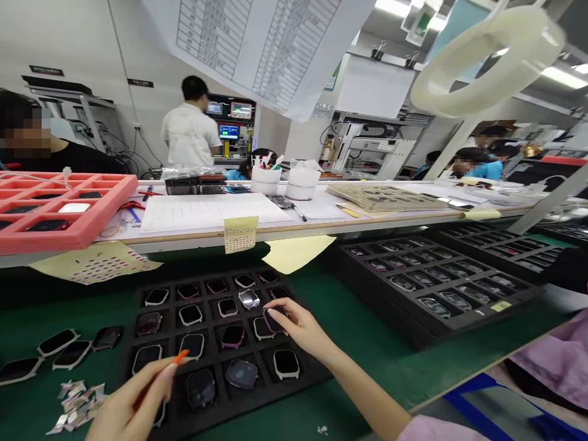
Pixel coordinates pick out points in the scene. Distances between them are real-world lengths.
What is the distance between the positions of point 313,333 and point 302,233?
25.2 cm

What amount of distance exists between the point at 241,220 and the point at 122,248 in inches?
8.30

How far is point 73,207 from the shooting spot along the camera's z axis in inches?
10.70

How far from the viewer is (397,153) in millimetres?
1238

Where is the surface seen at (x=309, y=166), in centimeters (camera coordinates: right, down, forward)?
(3.8, -19.8, 56.5)

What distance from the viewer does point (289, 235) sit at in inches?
17.97

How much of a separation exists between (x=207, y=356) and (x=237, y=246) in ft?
0.830

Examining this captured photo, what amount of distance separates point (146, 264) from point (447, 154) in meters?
1.473

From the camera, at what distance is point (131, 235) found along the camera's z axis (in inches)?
11.18

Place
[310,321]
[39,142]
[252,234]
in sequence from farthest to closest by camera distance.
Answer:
1. [39,142]
2. [252,234]
3. [310,321]

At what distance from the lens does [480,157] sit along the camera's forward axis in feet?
6.384

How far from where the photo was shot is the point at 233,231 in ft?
1.184

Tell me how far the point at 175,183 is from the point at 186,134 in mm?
1248

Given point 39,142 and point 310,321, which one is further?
point 39,142

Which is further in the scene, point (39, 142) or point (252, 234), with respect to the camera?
point (39, 142)

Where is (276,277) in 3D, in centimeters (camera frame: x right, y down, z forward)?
(-5.0, 20.6, 52.6)

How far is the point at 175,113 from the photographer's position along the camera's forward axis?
127.0cm

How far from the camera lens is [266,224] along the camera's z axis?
42.6 centimetres

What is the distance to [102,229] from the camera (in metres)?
0.276

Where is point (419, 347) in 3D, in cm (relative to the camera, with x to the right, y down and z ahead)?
(24.2, 33.5, 43.7)

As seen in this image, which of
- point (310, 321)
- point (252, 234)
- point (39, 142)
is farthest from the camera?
point (39, 142)

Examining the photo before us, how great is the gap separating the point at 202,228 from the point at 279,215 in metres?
0.179
